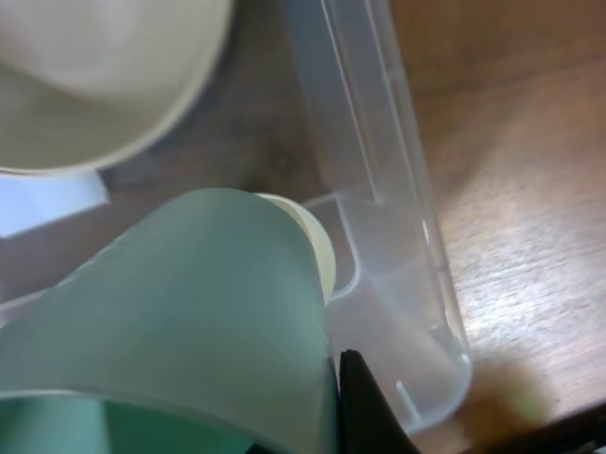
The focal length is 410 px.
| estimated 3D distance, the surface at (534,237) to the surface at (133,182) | 308mm |
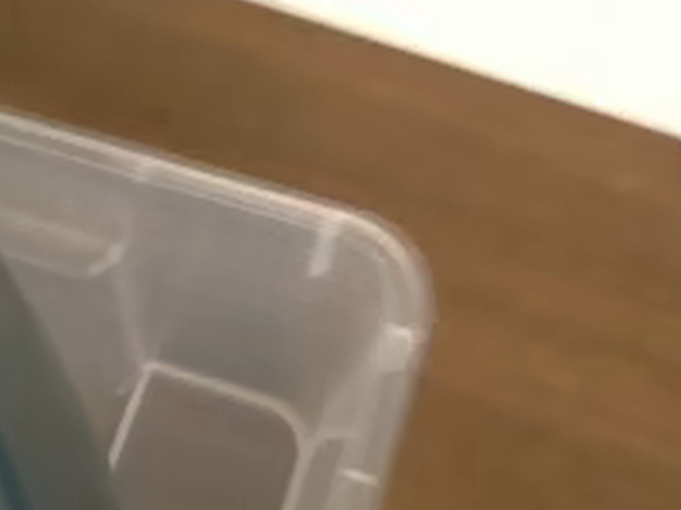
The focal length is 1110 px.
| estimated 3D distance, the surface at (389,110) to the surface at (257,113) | 59mm |
